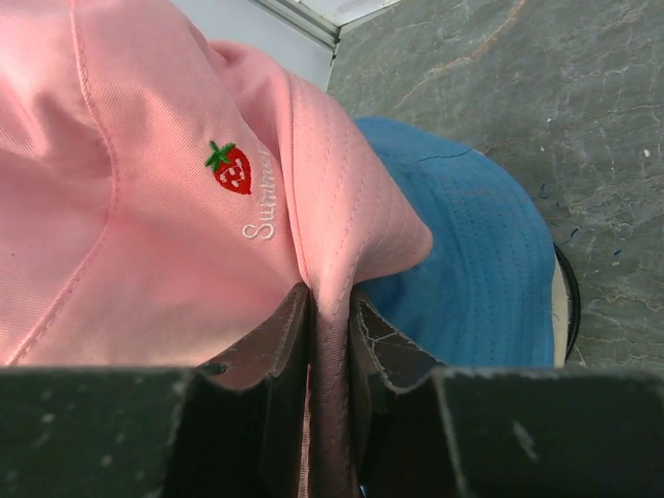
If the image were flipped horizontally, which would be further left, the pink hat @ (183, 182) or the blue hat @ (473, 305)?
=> The blue hat.
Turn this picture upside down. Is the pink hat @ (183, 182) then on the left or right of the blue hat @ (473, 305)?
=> Right.
